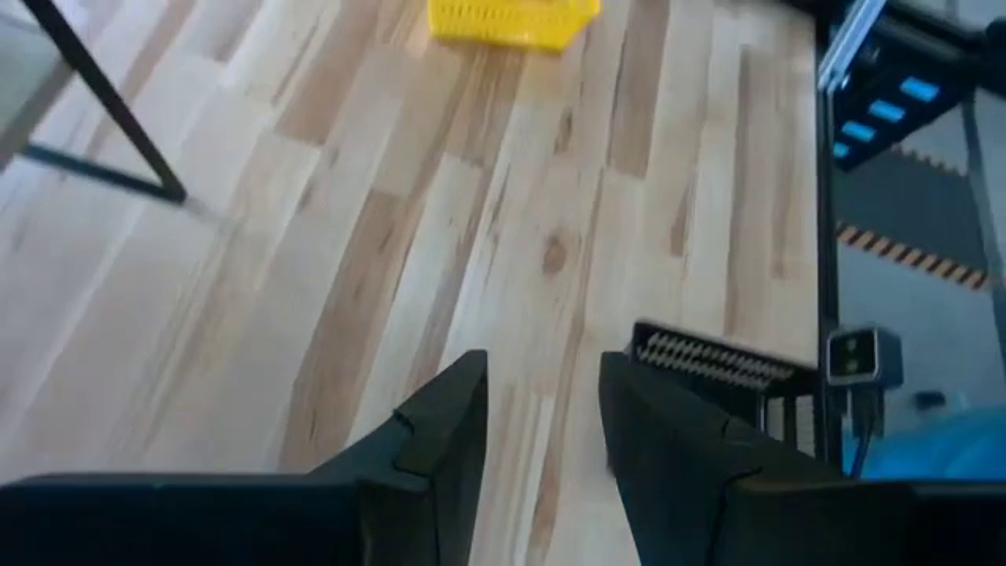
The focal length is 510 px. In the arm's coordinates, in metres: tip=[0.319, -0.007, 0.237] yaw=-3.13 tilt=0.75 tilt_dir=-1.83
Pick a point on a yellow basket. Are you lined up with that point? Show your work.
Yellow basket: at (543, 24)
Where the gripper would land if lowered straight down: (432, 449)
Error right in the picture ≈ 0.075 m
Error up in the picture ≈ 0.356 m
Picture right, in the arm's axes = (cos(yaw), sin(yaw)) = (cos(-3.13), sin(-3.13)) = (-1.000, -0.012)
Picture up, in the arm's axes = (-sin(yaw), cos(yaw)) = (0.012, -1.000)
Move = error right × picture right + error up × picture up = 0.075 × (-1.000, -0.012) + 0.356 × (0.012, -1.000) = (-0.071, -0.357) m
New position = tip + move = (0.319, -0.007) + (-0.071, -0.357) = (0.248, -0.364) m
Length of the move = √((-0.071)² + (-0.357)²) = 0.364 m
Lined up (within 0.02 m)? 0.364 ≥ 0.02, so no
